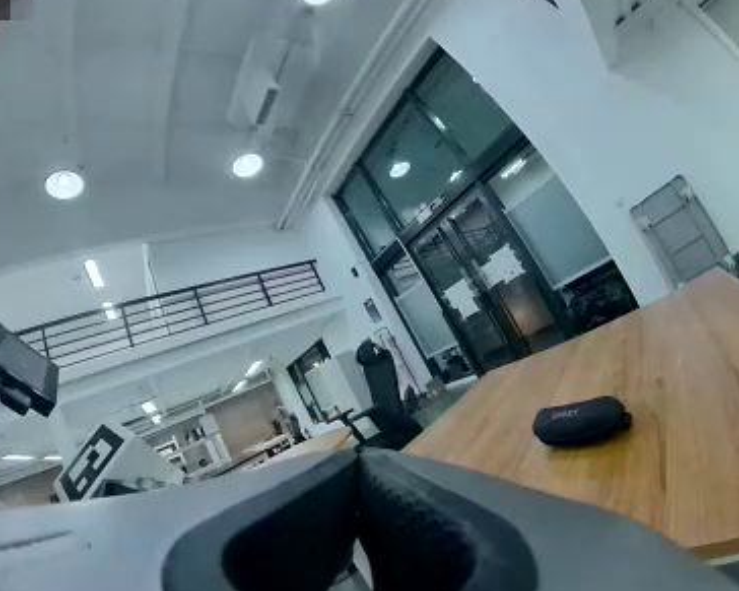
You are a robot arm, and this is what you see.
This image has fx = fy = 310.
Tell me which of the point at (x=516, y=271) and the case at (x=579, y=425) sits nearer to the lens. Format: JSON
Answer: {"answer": "case at (x=579, y=425)"}
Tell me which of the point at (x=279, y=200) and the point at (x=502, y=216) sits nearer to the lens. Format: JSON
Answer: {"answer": "point at (x=502, y=216)"}
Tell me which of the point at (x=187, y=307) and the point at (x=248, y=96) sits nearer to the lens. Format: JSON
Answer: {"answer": "point at (x=248, y=96)"}
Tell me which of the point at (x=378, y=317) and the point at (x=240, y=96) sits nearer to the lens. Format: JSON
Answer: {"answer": "point at (x=240, y=96)"}
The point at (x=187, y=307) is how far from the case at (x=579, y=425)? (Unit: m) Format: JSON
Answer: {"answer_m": 5.23}
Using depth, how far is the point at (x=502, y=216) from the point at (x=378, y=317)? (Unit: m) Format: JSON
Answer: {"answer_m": 2.65}
